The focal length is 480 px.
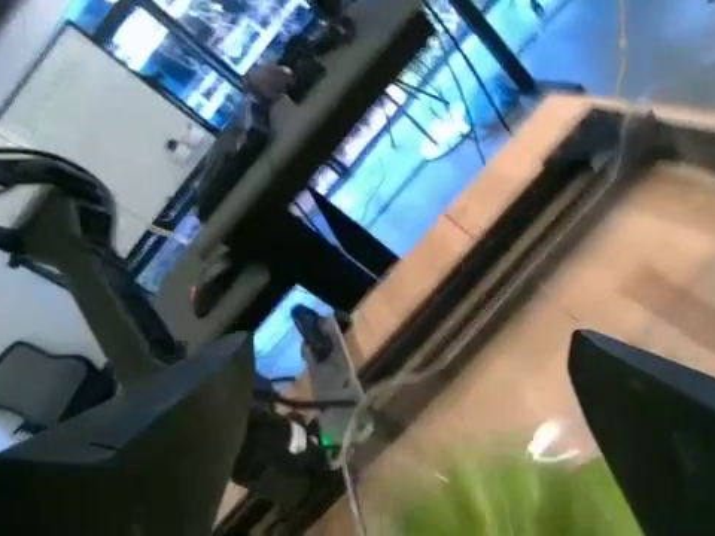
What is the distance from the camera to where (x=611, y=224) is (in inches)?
12.91

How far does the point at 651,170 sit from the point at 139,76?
2.79 m

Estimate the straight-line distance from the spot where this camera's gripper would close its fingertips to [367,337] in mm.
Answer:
352

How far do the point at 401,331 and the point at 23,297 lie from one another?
3.25 metres

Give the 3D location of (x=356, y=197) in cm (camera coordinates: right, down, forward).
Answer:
(0.0, -44.9, 309.0)

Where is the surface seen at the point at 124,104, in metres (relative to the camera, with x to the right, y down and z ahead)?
(-1.223, -0.858, 2.588)

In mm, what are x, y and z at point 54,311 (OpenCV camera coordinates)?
(-1848, 268, 3015)

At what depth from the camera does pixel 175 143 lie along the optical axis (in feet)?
8.91

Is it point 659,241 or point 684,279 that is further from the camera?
point 659,241

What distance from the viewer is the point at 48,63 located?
246.4cm

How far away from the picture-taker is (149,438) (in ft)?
0.22

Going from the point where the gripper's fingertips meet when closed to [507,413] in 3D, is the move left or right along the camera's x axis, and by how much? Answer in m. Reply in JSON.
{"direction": "right", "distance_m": 0.081}

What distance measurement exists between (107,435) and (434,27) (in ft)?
2.07

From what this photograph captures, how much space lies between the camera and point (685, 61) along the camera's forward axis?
5.241 ft

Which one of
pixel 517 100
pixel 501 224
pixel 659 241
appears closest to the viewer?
pixel 659 241

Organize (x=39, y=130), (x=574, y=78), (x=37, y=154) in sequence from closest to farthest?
(x=37, y=154), (x=574, y=78), (x=39, y=130)

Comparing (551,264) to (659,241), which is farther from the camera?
(551,264)

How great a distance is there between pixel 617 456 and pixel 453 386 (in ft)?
0.90

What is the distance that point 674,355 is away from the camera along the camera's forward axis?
24.6cm

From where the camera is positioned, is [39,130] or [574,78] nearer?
[574,78]

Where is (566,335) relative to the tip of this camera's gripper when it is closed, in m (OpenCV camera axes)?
(0.119, 0.024, 0.195)

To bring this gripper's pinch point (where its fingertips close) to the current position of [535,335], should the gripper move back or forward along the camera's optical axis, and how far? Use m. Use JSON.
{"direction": "forward", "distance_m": 0.215}

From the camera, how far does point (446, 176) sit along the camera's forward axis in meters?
2.36

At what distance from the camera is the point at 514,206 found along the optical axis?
1.277ft

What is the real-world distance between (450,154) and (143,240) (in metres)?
1.82

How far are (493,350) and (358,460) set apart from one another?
13.6 cm

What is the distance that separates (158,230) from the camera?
2851 mm
